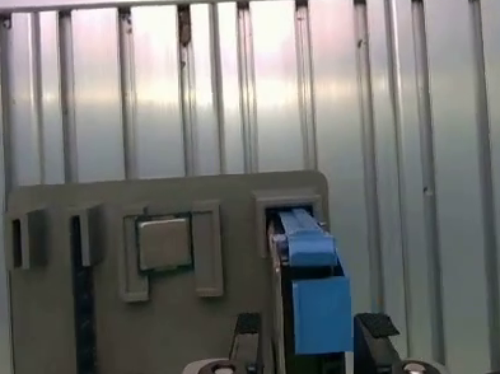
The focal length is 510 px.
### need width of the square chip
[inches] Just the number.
1.3

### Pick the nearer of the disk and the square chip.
disk

